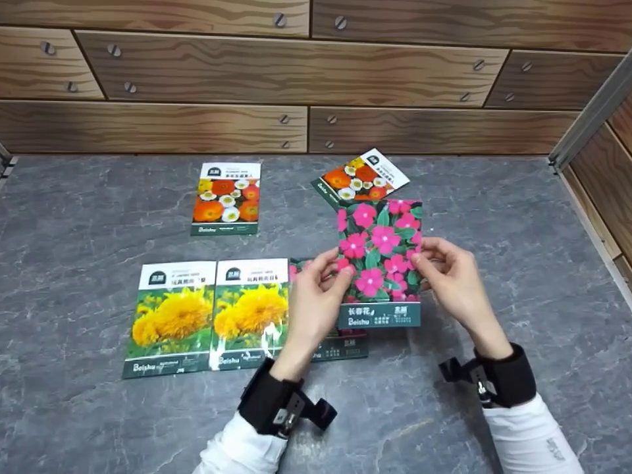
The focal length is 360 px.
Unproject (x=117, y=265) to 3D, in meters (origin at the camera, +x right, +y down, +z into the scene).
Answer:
(-0.318, 0.046, 0.606)

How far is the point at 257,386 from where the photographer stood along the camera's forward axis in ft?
1.321

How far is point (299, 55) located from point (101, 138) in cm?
42.8

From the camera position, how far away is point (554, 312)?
582 millimetres

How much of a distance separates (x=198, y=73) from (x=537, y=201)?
2.297ft

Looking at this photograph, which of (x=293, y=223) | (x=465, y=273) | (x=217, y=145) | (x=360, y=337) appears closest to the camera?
(x=465, y=273)

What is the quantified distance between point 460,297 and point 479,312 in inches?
1.10

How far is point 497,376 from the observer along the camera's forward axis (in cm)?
40.8

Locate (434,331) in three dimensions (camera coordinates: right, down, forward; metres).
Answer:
(0.189, 0.151, 0.559)

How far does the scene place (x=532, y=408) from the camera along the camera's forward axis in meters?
0.398

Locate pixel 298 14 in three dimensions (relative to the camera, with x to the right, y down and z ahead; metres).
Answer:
(-0.026, -0.341, 0.544)

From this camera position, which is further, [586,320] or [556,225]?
[556,225]

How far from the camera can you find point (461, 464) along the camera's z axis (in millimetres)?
464

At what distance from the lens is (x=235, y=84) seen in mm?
641

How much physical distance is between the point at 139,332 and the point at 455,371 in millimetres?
448

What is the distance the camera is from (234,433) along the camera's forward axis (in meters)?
0.394

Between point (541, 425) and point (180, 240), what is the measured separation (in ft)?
1.903

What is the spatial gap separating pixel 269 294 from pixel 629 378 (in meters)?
0.580

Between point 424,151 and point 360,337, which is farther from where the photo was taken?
point 424,151

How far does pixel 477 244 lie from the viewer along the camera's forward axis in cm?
65.1

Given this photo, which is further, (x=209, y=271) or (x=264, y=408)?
(x=209, y=271)

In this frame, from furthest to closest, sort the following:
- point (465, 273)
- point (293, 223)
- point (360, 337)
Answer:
point (293, 223), point (360, 337), point (465, 273)

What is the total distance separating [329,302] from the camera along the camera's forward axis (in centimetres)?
42.7
